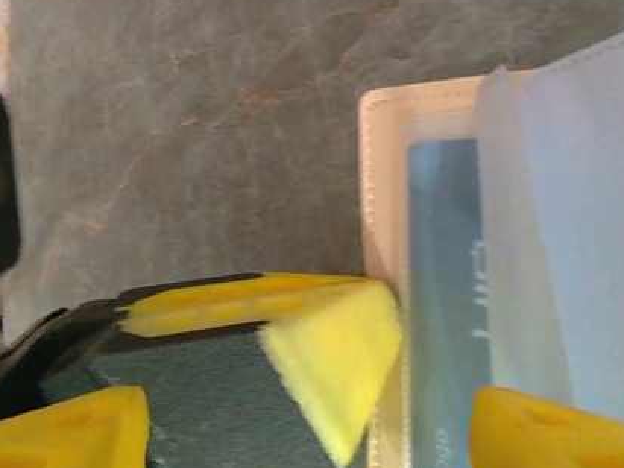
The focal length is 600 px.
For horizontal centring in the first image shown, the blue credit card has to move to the left.
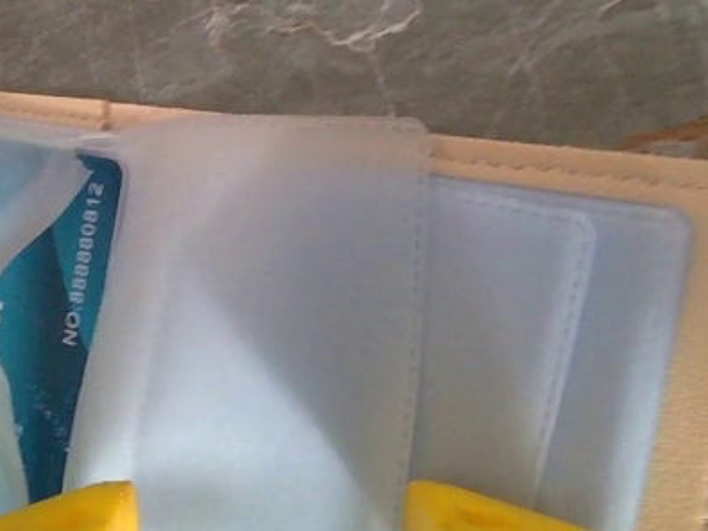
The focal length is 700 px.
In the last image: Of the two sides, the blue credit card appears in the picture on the left.
